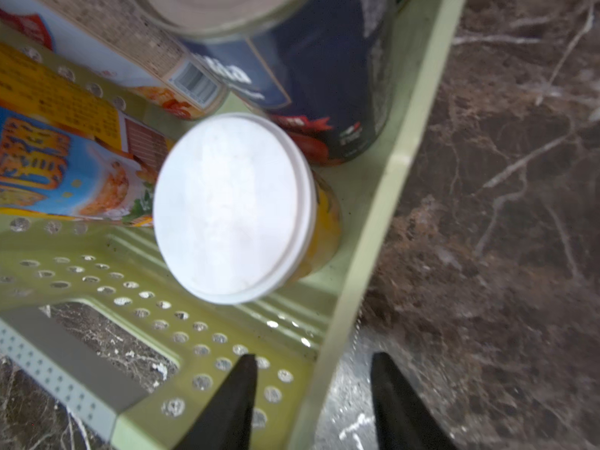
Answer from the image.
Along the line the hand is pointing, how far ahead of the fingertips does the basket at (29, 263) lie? Around 6.1 cm.
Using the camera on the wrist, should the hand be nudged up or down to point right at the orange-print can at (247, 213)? Up.
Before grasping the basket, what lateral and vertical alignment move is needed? Left: 16.8 cm and up: 0.2 cm.
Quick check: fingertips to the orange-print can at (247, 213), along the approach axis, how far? Around 1.8 cm.
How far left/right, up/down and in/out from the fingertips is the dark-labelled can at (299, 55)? Left: 0.4 cm, up: 9.6 cm and forward: 2.0 cm.
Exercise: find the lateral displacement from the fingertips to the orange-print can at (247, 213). Left: 2.3 cm.
